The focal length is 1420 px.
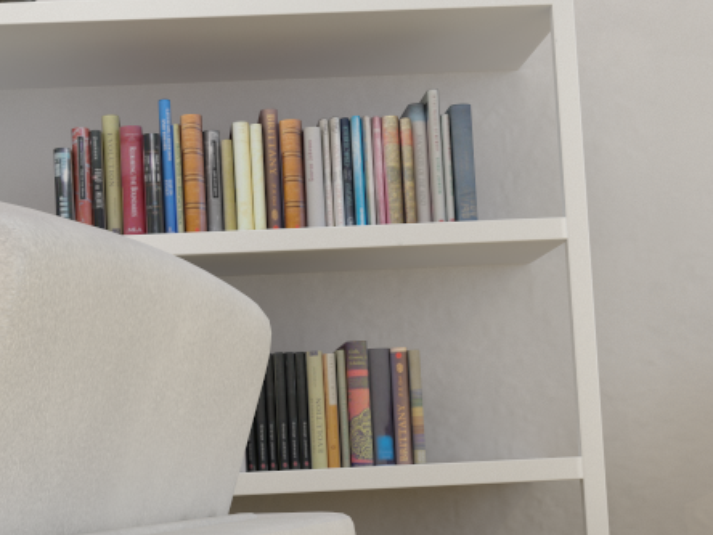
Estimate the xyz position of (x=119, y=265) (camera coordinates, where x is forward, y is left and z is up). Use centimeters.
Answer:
(110, 19, 0)

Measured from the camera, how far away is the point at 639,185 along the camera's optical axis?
3.33 m

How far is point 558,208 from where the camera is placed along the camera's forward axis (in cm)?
330

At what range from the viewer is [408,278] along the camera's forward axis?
3.24 meters

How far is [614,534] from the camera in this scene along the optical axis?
3.21 meters

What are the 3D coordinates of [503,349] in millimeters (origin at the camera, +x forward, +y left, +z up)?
(3240, -328, -186)

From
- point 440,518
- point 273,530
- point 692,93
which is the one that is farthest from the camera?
point 692,93

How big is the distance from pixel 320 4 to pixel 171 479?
1677 millimetres

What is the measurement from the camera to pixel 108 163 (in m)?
2.82

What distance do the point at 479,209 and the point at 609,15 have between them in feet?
1.79

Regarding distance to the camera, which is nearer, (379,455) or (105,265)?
(105,265)

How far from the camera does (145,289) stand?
116cm

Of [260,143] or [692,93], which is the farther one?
[692,93]

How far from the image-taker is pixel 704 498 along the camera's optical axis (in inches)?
128

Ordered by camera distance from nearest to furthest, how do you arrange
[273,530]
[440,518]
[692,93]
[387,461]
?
[273,530] < [387,461] < [440,518] < [692,93]

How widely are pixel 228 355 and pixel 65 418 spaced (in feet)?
1.15

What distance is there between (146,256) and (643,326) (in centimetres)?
227

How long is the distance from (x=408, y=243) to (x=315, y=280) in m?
0.48

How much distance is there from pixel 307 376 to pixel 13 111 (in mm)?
965

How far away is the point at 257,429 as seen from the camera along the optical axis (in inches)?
108

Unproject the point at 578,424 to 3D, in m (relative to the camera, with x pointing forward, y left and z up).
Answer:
(2.78, -0.43, -0.30)

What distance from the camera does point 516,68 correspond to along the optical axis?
3.32 metres

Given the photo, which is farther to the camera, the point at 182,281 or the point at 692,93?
the point at 692,93
